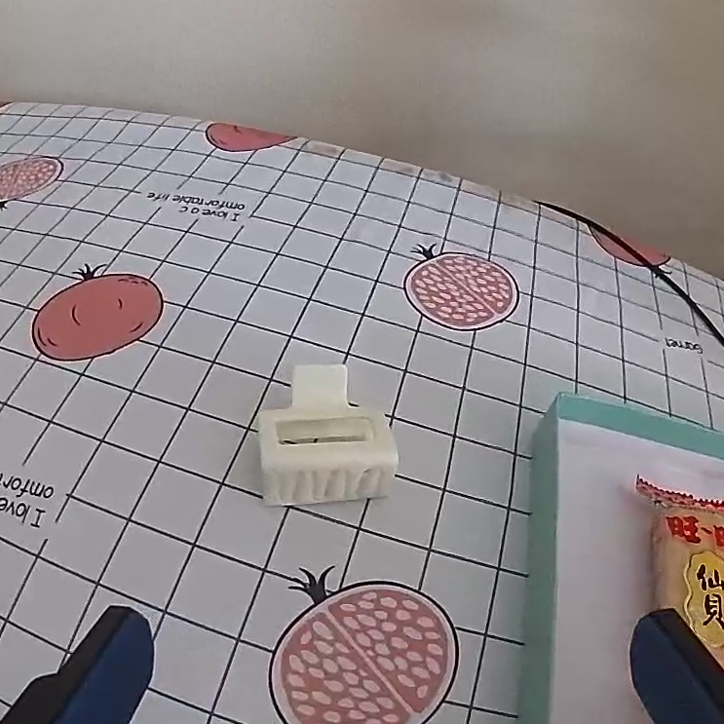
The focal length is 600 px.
From the camera's view, to reach the snack packet @ 691,535, which way must the white clip @ 328,447 travel horizontally? Return JSON.
Answer:
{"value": "right"}
Does the white clip @ 328,447 measure narrower than 2.5 cm? Return JSON.
Answer:
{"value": false}
